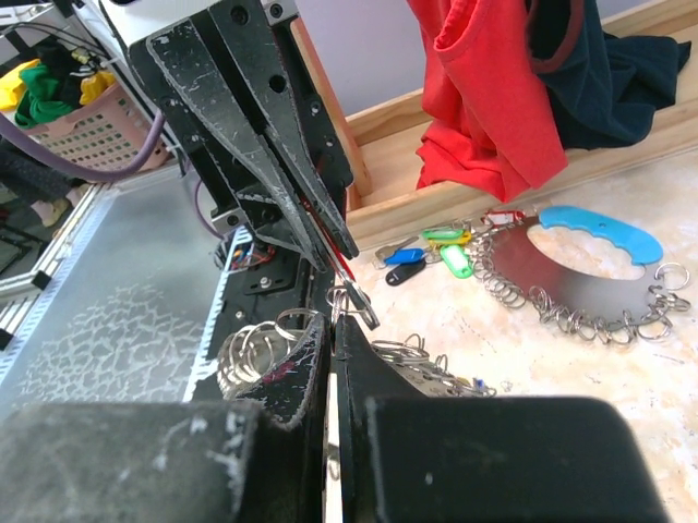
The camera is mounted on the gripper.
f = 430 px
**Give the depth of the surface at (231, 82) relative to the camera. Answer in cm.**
around 18.4 centimeters

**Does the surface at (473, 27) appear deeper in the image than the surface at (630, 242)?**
no

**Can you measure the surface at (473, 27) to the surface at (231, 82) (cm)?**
around 21.1 centimeters

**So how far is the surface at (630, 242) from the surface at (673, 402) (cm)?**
around 15.2 centimeters

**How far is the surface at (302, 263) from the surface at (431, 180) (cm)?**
around 18.7 centimeters

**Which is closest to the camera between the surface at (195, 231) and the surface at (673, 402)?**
the surface at (673, 402)

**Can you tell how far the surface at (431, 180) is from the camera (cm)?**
around 49.6 centimeters

